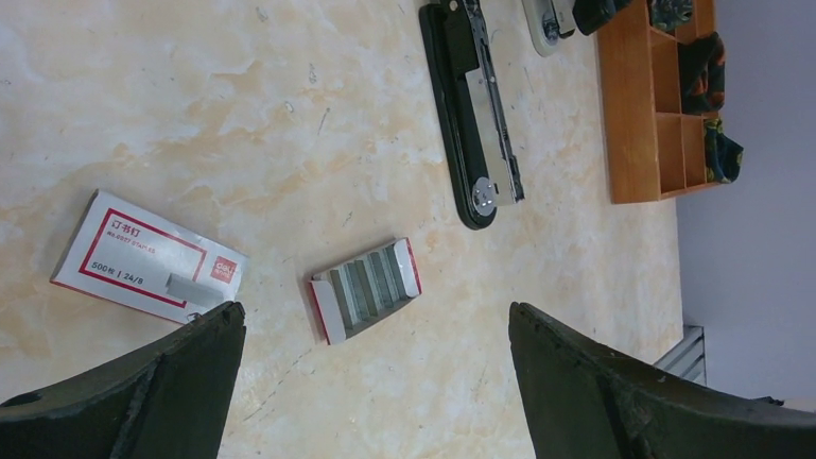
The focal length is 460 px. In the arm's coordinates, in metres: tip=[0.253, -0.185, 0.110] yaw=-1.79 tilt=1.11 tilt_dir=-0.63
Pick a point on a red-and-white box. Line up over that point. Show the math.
Red-and-white box: pixel (138, 262)
Where the gripper would land: (248, 307)
Gap right in the image ~ -0.053 m
Gap up in the image ~ 0.019 m
Image right, in the arm's axes = (cos(yaw), sin(yaw)) = (cos(-1.79), sin(-1.79)) = (-0.217, -0.976)
Image up, in the arm's axes = (-sin(yaw), cos(yaw)) = (0.976, -0.217)
Move = gap right * image right + gap up * image up = -0.053 * (-0.217, -0.976) + 0.019 * (0.976, -0.217) = (0.030, 0.048) m
New position = tip + move = (0.253, -0.185) + (0.030, 0.048) = (0.283, -0.137) m
Distance to move = sqrt(0.030**2 + 0.048**2) = 0.057 m
Lined up already (within 0.02 m)? 0.057 >= 0.02, so no
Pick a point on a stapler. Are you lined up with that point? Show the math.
Stapler: pixel (482, 159)
Where the gripper would land: (248, 307)
Gap right in the image ~ 0.167 m
Gap up in the image ~ 0.105 m
Image right, in the arm's axes = (cos(yaw), sin(yaw)) = (cos(-1.79), sin(-1.79)) = (-0.217, -0.976)
Image up, in the arm's axes = (-sin(yaw), cos(yaw)) = (0.976, -0.217)
Move = gap right * image right + gap up * image up = 0.167 * (-0.217, -0.976) + 0.105 * (0.976, -0.217) = (0.066, -0.186) m
New position = tip + move = (0.253, -0.185) + (0.066, -0.186) = (0.319, -0.371) m
Distance to move = sqrt(0.066**2 + (-0.186)**2) = 0.197 m
Lined up (within 0.02 m)? 0.197 >= 0.02, so no
